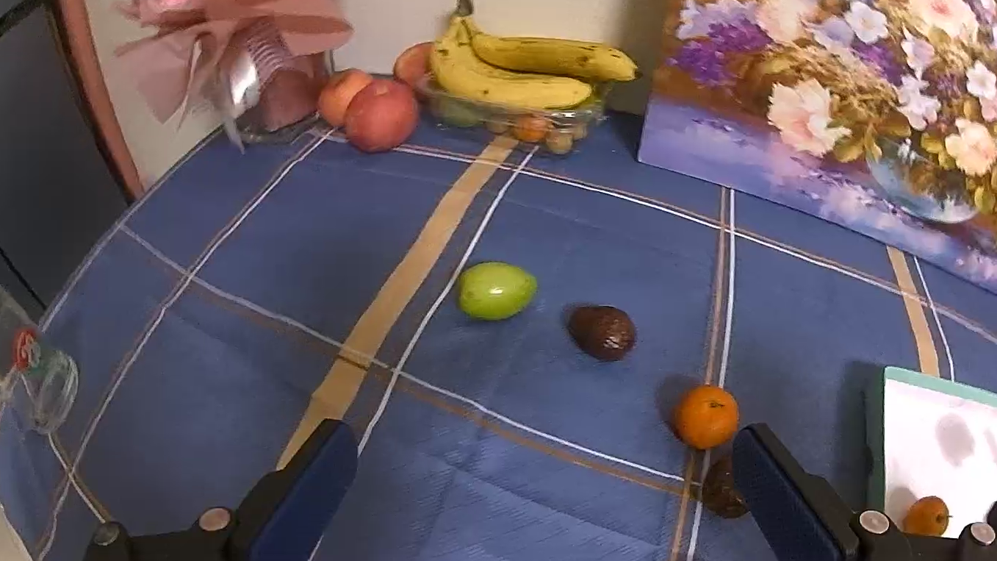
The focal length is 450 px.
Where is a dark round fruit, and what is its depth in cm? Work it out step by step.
Location: (604, 331)
Edge pixels: (570, 333), (635, 333)
Size in pixels = 635 - 570 = 65 px
Actual size: about 4.2 cm
Distance from the camera = focal length * actual size / size in pixels = 450 * 4.2 / 65 = 29.1 cm
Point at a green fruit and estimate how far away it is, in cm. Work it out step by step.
Location: (494, 292)
Edge pixels: (458, 291), (535, 291)
Size in pixels = 535 - 458 = 77 px
Actual size: about 5.1 cm
Distance from the camera = focal length * actual size / size in pixels = 450 * 5.1 / 77 = 29.8 cm
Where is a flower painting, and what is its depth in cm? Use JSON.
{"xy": [873, 62], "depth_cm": 28.9}
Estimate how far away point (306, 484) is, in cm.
7.6
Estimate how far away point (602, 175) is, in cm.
41.2
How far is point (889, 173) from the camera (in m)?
0.340
